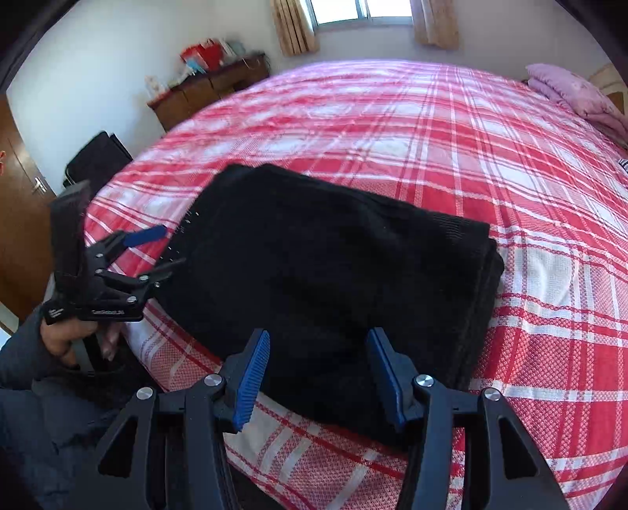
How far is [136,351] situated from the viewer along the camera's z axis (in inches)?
7.52

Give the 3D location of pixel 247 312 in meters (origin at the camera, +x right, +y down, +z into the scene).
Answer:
(-0.044, 0.027, 0.148)

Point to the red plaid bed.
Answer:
(471, 157)

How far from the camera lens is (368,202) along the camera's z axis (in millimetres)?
152

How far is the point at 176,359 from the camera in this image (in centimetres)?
17.4

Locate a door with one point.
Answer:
(19, 188)

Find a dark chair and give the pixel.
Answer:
(98, 157)

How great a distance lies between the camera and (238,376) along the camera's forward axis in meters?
0.08

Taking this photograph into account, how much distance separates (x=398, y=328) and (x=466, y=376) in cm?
4.5

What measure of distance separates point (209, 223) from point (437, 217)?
0.19 m

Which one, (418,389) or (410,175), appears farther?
(410,175)

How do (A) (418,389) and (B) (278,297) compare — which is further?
(B) (278,297)

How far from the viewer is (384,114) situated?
342 millimetres

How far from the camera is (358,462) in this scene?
0.09 m

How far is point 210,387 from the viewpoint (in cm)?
6.9

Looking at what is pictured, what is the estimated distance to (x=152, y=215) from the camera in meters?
0.32

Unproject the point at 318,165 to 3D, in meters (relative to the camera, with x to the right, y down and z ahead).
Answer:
(0.002, -0.125, 0.269)

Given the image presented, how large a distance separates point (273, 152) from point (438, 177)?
0.779ft

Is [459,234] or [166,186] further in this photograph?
[166,186]

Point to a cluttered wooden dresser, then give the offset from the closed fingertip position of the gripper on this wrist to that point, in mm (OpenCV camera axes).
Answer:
[207,90], offset (-939, -1590, 1360)

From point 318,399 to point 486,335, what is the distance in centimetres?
9.9
